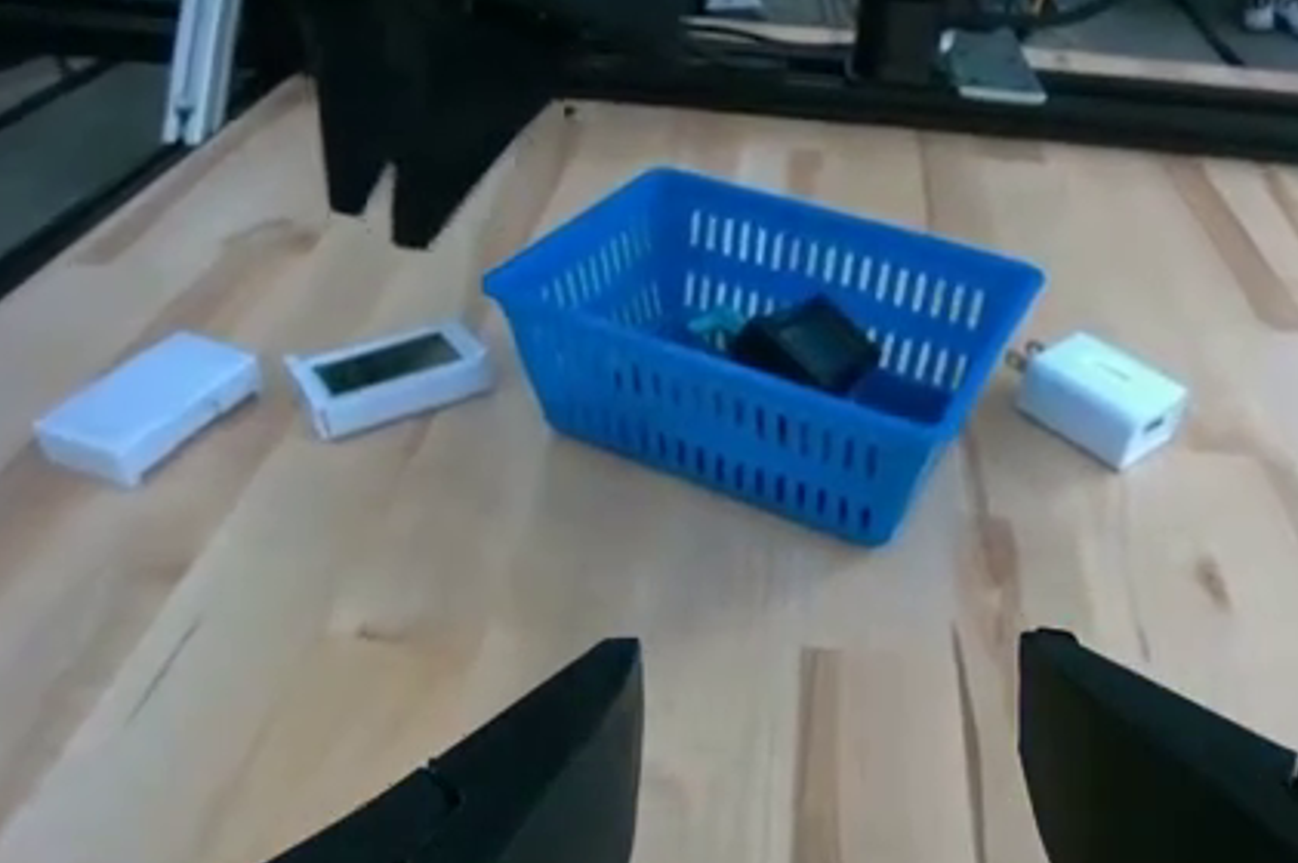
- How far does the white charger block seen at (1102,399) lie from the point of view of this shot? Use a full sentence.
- Seen from the camera, the white charger block seen at (1102,399) lies at a depth of 348 mm.
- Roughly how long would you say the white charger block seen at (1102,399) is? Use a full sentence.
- The span of the white charger block seen at (1102,399) along its longest direction is 57 mm.
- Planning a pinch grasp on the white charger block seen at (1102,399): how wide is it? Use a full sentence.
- Side to side, the width of the white charger block seen at (1102,399) is about 38 mm.
